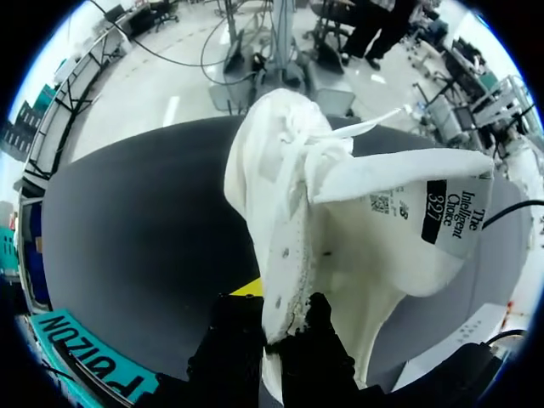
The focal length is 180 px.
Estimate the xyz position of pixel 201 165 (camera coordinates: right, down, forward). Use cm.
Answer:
(-8.6, -5.2, 20.0)

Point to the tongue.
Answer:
[399,182]

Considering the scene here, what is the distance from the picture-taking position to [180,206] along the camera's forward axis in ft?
0.630

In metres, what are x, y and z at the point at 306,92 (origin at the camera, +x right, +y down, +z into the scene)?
(0.189, -0.652, 0.842)

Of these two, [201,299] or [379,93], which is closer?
[201,299]

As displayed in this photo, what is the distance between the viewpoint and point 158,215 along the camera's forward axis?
190 mm

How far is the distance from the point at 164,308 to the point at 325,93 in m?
1.007

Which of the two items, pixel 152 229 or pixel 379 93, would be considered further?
pixel 379 93

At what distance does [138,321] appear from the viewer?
166mm

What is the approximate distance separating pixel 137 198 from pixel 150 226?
0.047 m

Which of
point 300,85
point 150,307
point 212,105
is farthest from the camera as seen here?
point 212,105

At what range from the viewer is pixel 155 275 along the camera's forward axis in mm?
178

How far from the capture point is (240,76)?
0.707 m

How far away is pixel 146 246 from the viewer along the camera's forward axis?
18.4cm

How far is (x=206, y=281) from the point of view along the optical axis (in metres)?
0.179

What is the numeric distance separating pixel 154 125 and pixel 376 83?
1.948m

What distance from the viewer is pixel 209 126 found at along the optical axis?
0.686 ft

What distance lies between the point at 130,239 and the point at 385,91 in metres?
1.914
